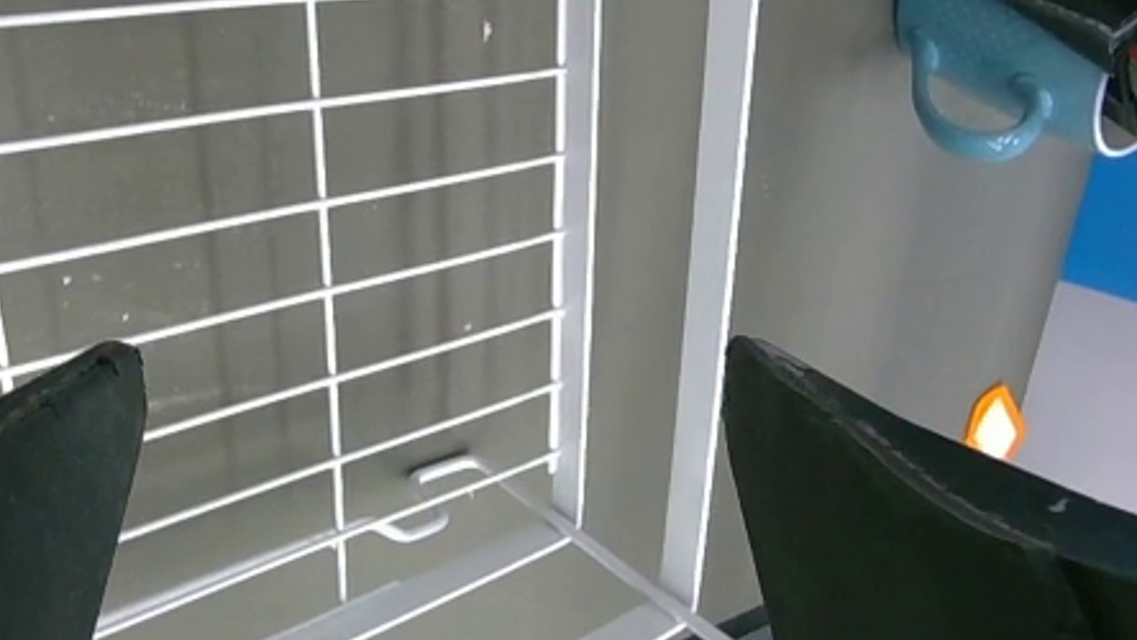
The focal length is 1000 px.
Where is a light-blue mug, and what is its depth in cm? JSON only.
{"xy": [964, 39], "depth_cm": 43.3}
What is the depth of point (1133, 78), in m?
0.363
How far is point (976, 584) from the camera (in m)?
0.078
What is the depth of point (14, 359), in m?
0.273
